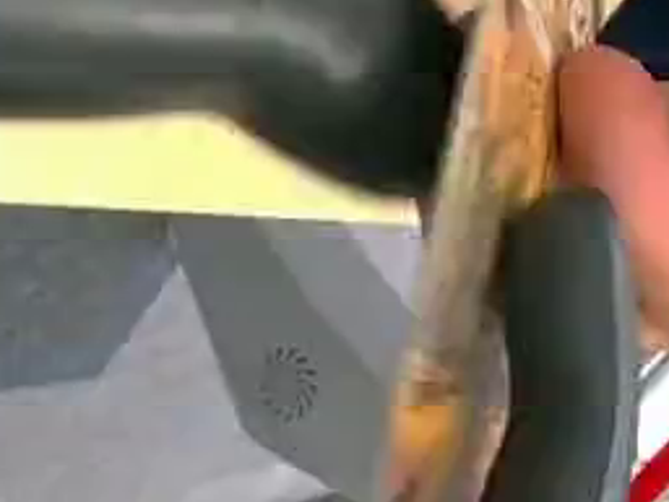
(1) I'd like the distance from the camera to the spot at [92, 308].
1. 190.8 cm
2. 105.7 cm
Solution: 1
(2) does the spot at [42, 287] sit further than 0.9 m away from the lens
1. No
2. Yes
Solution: 2
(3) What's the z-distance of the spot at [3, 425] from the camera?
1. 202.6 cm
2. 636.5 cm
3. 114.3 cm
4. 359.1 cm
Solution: 1
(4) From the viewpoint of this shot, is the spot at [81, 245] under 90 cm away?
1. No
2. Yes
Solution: 1
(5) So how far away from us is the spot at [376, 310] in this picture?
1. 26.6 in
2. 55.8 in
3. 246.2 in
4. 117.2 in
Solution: 2
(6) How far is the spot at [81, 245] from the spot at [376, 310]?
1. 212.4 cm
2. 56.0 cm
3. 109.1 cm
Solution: 2
